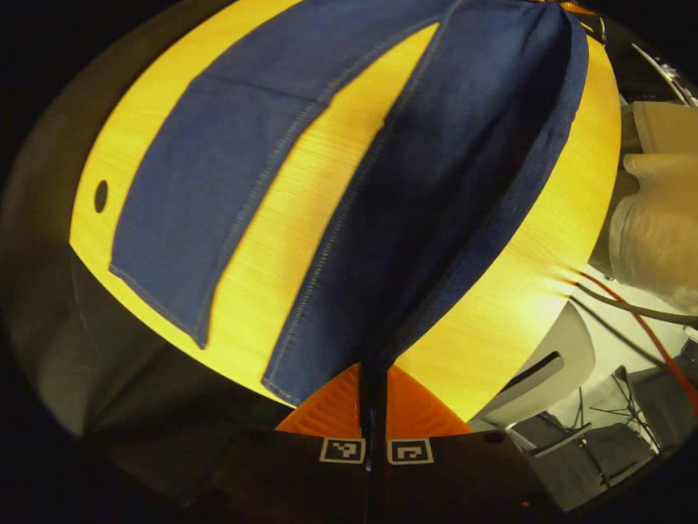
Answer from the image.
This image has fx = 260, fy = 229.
The surface at 457,139 is at a depth of 11.9cm.
The distance between the lens and the surface at 365,214 is 13.9cm.
Along the camera's viewing axis, the surface at 478,114 is 11.2cm out.
The additional distance from the camera to the surface at 420,119, beyond the surface at 296,425, is 4.5cm.
The surface at 367,202 appears at a camera distance of 13.7cm.
In the real scene, the surface at 420,119 and the surface at 367,202 are separated by 6.3cm, point to point.
